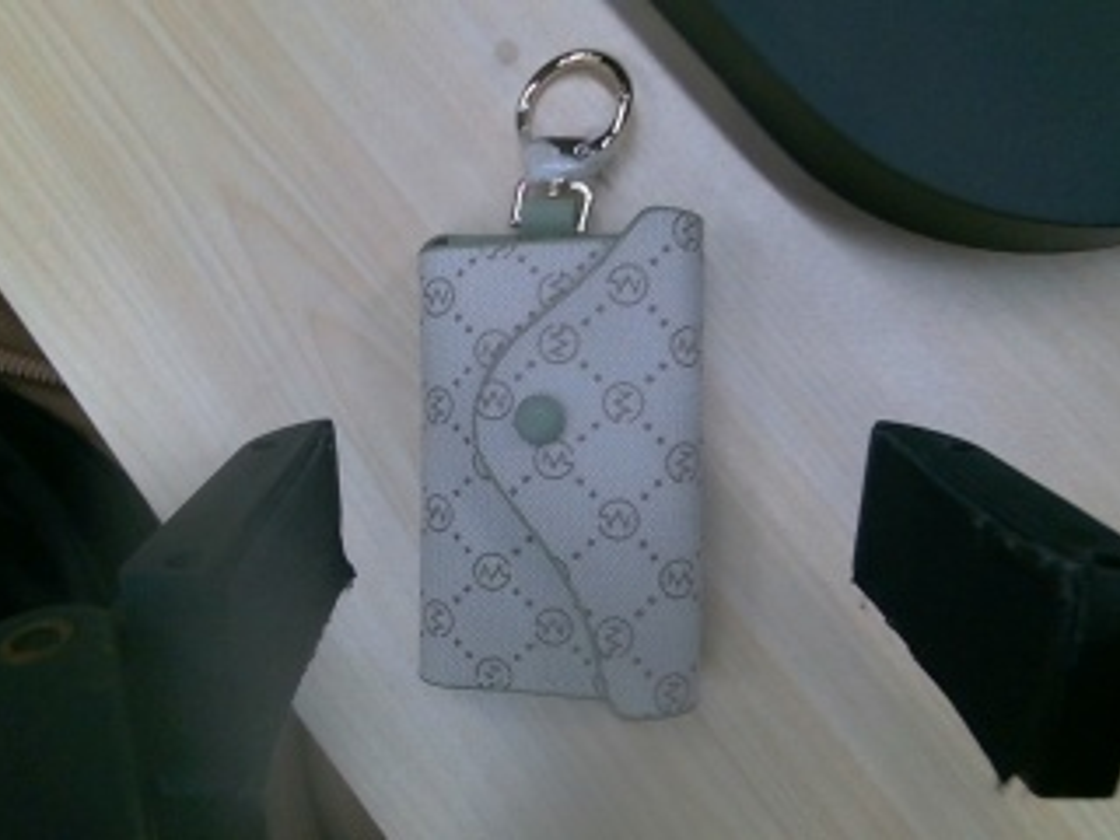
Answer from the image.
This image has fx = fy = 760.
Question: If the image were displayed upside down on a monitor, which of the round snap or the grey monogrammed key pouch would a viewer see further up the screen?
Answer: the grey monogrammed key pouch

Question: If a scanner read this picture from top to bottom, which of the grey monogrammed key pouch or the round snap would get scanned first?
Answer: the round snap

